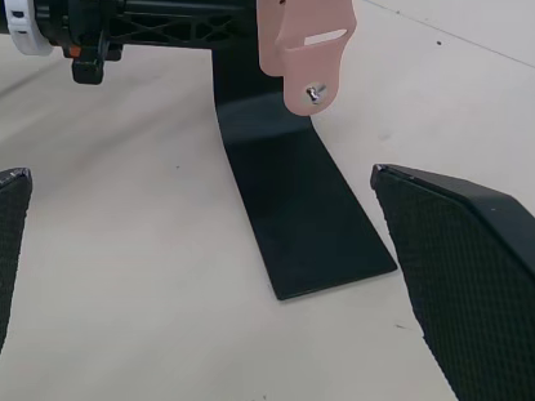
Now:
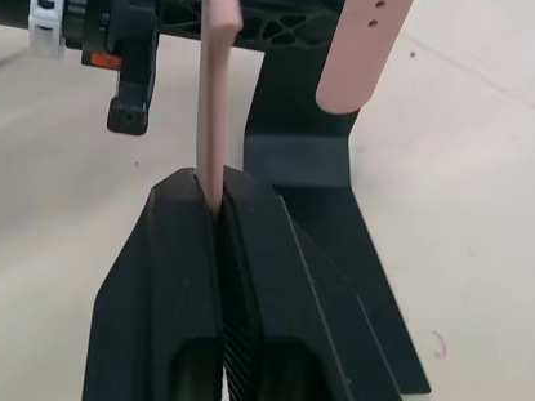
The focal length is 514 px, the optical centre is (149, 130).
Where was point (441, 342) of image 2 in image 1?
hidden
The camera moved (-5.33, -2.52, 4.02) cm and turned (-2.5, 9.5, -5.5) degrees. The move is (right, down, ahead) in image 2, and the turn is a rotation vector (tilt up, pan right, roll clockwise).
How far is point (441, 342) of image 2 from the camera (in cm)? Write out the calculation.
In image 1: hidden, so can't triangulate
Depth ≈ 20.3 cm
